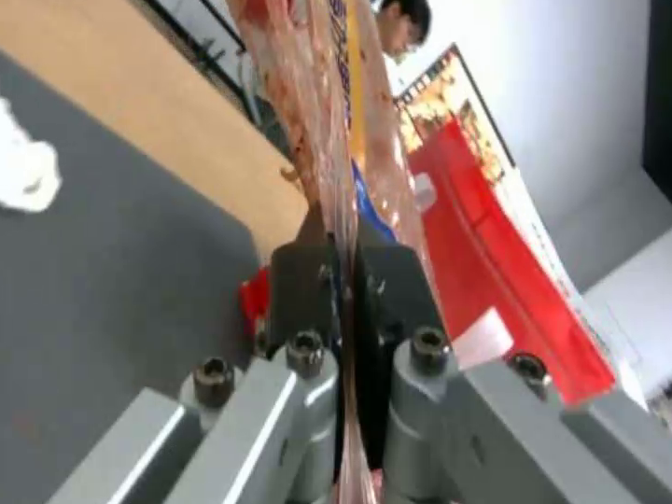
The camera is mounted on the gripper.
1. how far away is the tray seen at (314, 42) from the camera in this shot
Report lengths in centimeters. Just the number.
13.6
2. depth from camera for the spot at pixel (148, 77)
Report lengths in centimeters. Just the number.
57.7
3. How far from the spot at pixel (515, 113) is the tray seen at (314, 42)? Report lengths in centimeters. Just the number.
484.9
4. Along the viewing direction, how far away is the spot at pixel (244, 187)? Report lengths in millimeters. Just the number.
699
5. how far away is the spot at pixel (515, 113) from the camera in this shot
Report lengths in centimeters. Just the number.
455.6
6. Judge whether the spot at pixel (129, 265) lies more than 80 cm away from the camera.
no
